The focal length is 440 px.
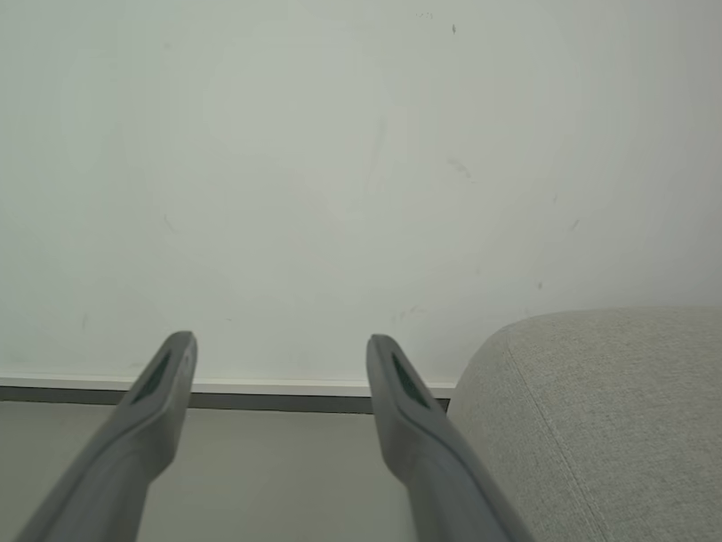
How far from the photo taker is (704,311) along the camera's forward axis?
0.411 meters

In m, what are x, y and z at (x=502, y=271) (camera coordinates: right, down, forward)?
(0.200, 0.004, 0.671)

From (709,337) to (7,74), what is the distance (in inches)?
33.18

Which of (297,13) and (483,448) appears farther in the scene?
(297,13)

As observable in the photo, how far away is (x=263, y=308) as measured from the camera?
695 mm

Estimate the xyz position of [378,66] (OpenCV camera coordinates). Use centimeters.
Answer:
(1.8, -24.7, 56.5)

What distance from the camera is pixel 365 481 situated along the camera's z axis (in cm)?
65.1

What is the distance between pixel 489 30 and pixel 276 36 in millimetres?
247

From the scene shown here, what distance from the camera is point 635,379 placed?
337 mm

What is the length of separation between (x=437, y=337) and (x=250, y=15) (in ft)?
1.696

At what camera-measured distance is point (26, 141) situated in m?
0.588

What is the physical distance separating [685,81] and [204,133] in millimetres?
586

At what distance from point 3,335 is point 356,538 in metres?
0.737

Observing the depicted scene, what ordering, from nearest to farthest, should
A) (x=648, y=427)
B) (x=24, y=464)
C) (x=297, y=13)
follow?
(x=648, y=427), (x=297, y=13), (x=24, y=464)

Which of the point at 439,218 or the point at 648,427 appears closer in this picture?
the point at 648,427

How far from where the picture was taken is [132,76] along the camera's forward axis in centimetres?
56.0

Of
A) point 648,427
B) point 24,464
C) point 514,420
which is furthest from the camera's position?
point 24,464

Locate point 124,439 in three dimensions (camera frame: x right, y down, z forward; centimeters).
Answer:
(-4.2, 3.0, 6.9)

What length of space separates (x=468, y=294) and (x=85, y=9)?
644 mm

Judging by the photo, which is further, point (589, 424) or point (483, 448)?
point (483, 448)

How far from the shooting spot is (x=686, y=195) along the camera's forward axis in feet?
2.057

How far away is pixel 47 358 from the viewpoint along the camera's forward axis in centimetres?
73.9

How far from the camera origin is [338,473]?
2.171ft
